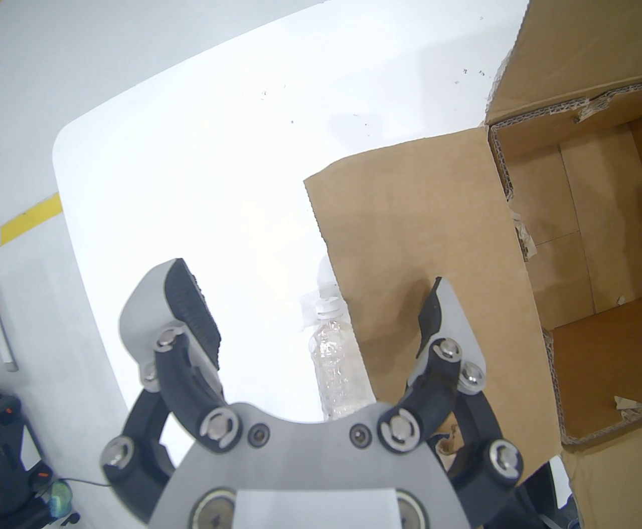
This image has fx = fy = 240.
Compare the depth of the spot at pixel x=84, y=488 and the tabletop near x=200, y=149; which is closer to the camera?
Answer:
The tabletop near x=200, y=149
Is distance camera to the spot at pixel x=150, y=431 smaller than 17 cm?
Answer:
Yes
Checking: how far is the spot at pixel x=421, y=92 from my camera right now?
Answer:
About 28.7 cm
